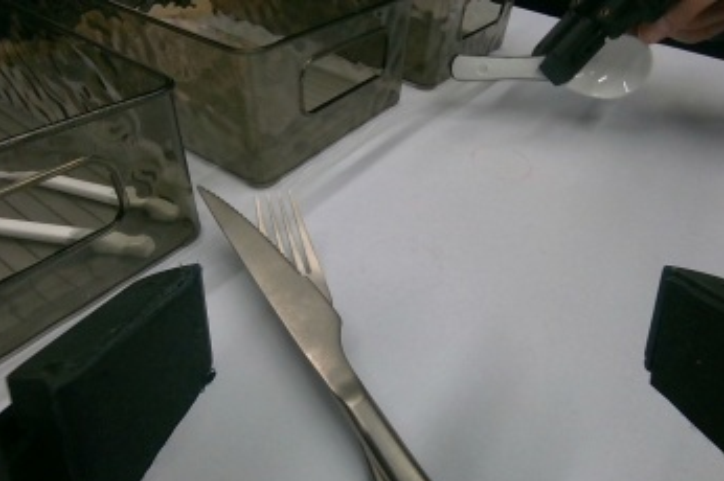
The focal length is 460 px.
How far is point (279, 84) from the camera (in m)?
0.23
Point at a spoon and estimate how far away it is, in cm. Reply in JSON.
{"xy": [614, 74], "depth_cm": 32.4}
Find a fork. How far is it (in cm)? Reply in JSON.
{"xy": [281, 224], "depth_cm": 23.5}
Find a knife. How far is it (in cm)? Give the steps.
Pixel: (308, 316)
Endpoints: (303, 354), (340, 330)
Apparent size = √((340 - 303)² + (354 - 330)²) = 44 px
Physical size ≈ 1.7 cm
Distance = focal length · physical size / apparent size = 460 · 1.7 / 44 = 17.8 cm
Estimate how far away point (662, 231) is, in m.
0.26
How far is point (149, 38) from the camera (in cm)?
23.0
